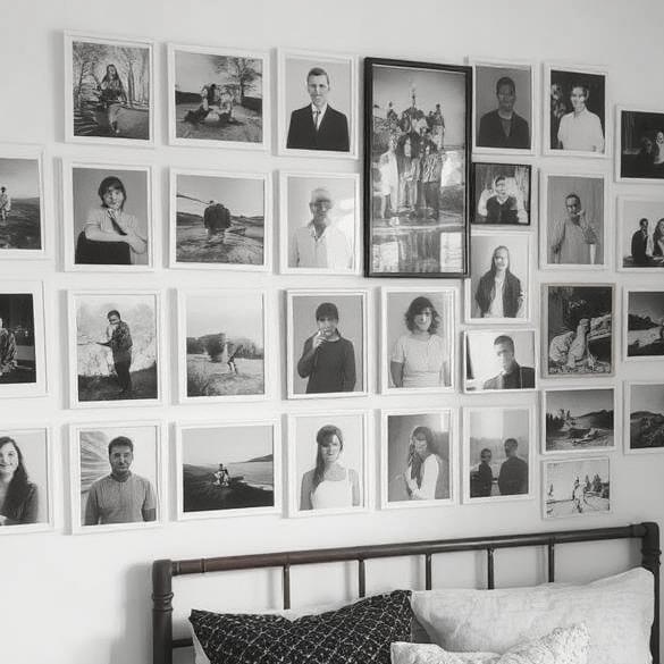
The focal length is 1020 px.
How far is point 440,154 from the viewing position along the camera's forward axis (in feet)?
9.53

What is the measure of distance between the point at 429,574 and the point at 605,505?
614 millimetres

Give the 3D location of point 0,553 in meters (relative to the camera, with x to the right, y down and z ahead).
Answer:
(-0.82, 0.55, 2.62)

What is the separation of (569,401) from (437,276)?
1.87 feet

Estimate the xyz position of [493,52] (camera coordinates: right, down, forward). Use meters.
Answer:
(0.47, -0.81, 2.96)

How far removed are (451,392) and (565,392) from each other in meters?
0.37

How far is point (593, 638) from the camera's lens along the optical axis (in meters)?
2.66

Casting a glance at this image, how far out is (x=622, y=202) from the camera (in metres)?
3.07

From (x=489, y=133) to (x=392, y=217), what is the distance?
395 mm

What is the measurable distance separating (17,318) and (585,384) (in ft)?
5.29

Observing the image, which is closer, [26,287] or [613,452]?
[26,287]

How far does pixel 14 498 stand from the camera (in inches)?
103

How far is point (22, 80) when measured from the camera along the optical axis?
8.58ft

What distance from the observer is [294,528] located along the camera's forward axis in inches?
112

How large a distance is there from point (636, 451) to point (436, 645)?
92 cm

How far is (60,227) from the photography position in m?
2.64

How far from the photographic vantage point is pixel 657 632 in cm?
304

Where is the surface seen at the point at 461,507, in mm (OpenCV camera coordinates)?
(380, 516, 2974)

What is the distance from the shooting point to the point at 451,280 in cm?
293
